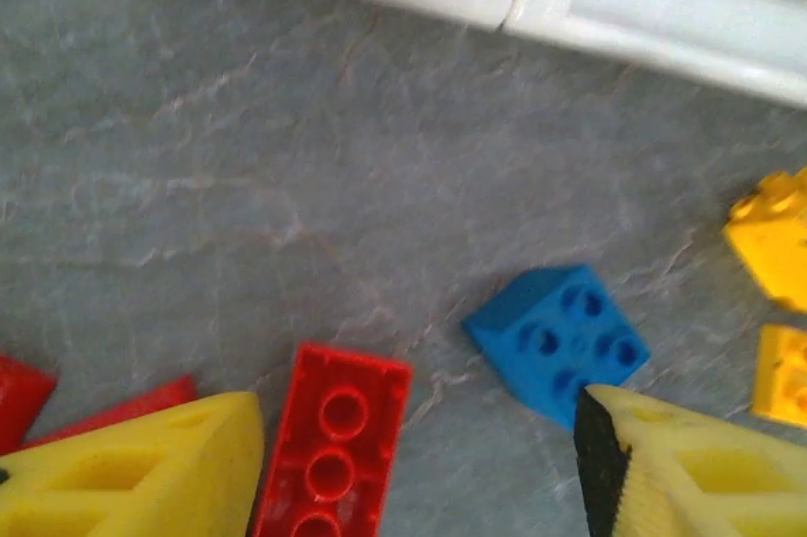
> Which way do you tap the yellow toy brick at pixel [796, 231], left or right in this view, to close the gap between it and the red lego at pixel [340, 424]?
Left
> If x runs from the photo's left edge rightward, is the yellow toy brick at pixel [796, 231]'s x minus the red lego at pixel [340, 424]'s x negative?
No
